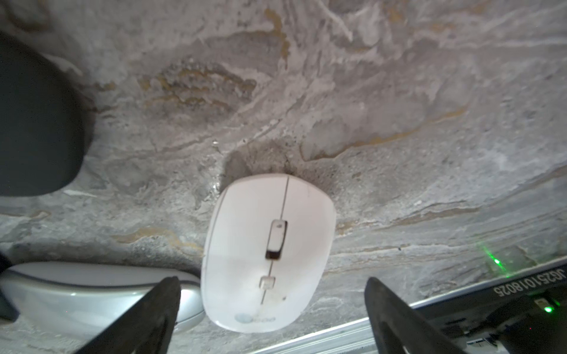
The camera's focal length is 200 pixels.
i need the depth for the surface at (260, 46) Answer: 6.7 centimetres
the camera and the surface at (38, 246) less than 20 centimetres apart? (yes/no) Answer: Yes
For this image, determine the depth of the surface at (498, 123). Answer: 8.6 centimetres
camera to the surface at (87, 21) distance pls Answer: 6.2 centimetres
